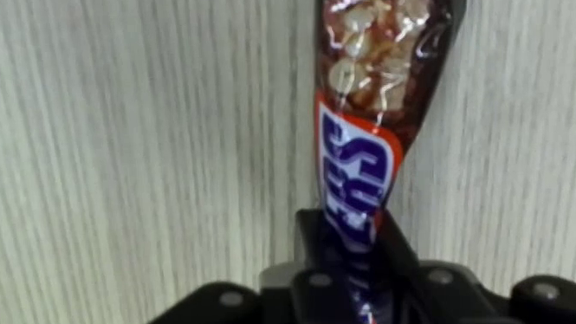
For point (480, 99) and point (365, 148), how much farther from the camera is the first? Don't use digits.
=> thirty-eight millimetres
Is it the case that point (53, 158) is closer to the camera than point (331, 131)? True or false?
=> false
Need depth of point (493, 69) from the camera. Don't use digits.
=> one hundred seventy-seven millimetres
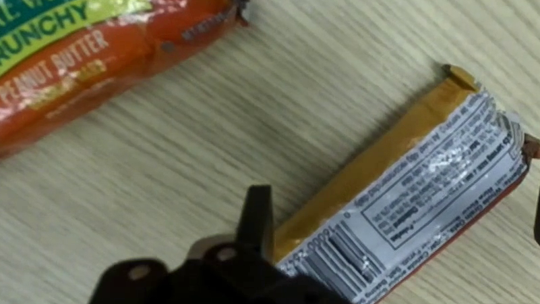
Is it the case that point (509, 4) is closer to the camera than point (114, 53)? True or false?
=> false
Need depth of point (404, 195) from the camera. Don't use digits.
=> one hundred sixty-two millimetres
